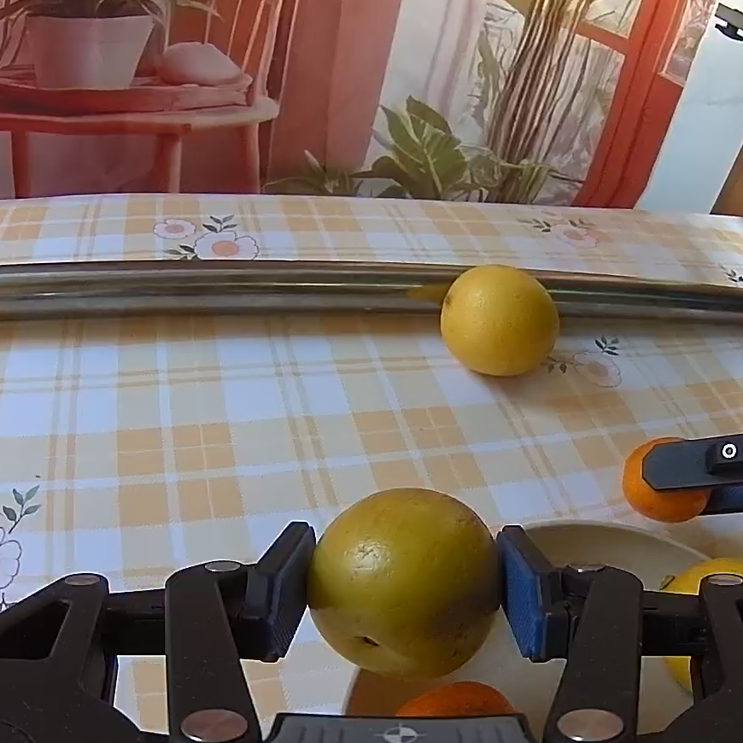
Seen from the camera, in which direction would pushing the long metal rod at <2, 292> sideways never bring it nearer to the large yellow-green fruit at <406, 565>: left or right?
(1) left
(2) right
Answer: 1
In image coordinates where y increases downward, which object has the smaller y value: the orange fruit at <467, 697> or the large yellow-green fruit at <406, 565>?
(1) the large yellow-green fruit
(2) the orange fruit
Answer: 1
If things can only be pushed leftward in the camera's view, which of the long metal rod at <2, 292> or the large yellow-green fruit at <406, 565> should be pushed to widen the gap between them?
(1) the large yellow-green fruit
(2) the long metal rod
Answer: 2
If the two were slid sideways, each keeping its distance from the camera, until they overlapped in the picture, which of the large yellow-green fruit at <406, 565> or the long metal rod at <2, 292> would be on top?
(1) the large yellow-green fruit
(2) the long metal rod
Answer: 1
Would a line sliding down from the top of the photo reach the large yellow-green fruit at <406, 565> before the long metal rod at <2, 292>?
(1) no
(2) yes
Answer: 1
